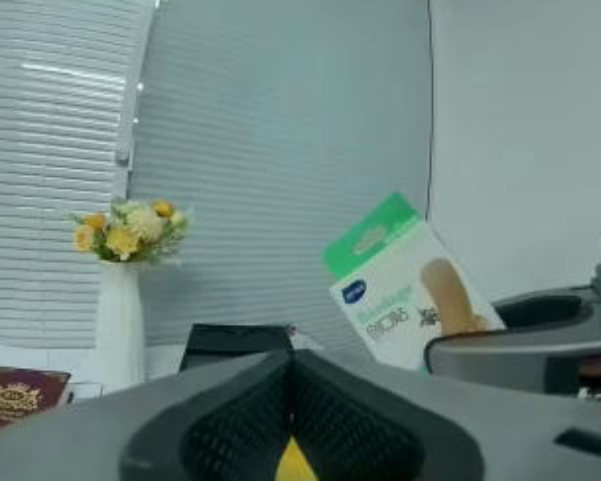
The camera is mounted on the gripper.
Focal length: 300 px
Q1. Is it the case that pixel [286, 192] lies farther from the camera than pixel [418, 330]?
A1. Yes

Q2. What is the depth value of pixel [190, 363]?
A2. ~48.3 cm

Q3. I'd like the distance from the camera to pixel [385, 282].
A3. ~16.2 cm

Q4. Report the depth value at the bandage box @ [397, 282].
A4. ~16.1 cm

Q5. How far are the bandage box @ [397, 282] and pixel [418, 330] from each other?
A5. ~2.9 cm

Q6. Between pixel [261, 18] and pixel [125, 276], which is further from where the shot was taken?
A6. Pixel [261, 18]

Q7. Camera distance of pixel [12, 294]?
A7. ~48.6 cm

